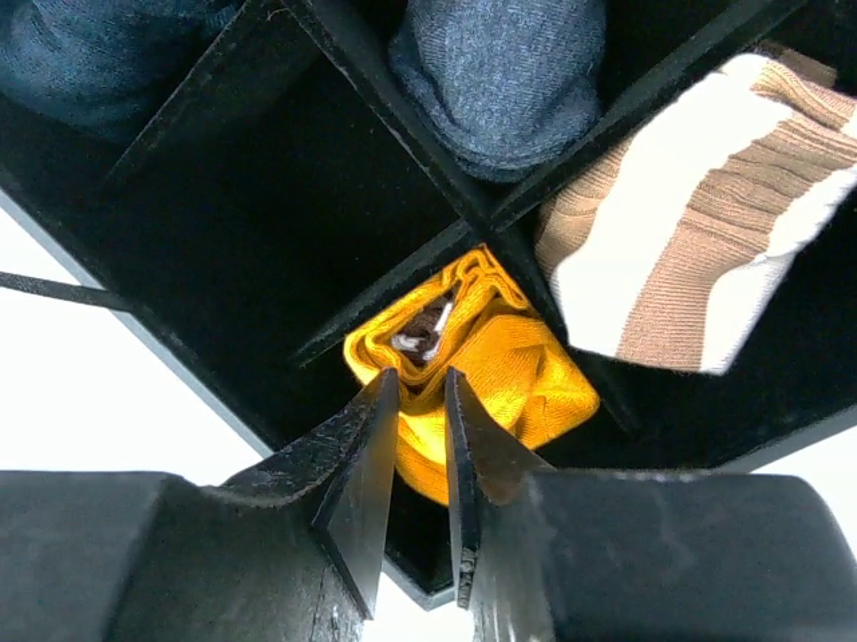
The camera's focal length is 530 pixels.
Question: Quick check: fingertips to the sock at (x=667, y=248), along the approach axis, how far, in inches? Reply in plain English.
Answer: Counting only the direction the gripper points, the sock at (x=667, y=248) is ahead of the jaw tips by 0.7in.

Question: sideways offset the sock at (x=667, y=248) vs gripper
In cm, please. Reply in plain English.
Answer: For the fingers to line up with the sock at (x=667, y=248), the hand should shift 6.3cm to the right.

